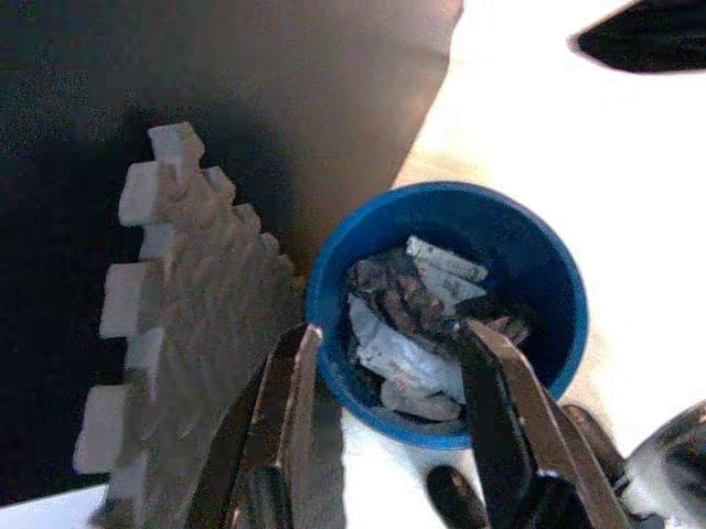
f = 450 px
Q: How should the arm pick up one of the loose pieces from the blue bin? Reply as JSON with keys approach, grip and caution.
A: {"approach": "come straight down from above through the open top", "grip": "close gently on one exposed piece", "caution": "keep the jaws off the rim and don't drag neighbouring pieces out"}
Q: Camera-to-grey foam puzzle mat at pixel (188, 298) range? Measure in m. Digits only.
A: 0.23
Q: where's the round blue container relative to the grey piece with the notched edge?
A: The blue container is right next to the grey notched piece, on its right side.
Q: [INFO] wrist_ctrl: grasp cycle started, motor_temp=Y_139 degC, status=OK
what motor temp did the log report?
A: Y_139 degC
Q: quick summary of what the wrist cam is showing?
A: A gripper's two dark jaws reach toward a round blue container of mixed grey, white and brown pieces, with a grey notched-edge piece beside it and a bright floor around.
Q: Pixel (212, 214) closer than pixel (359, 218)? Answer yes or no.
A: yes
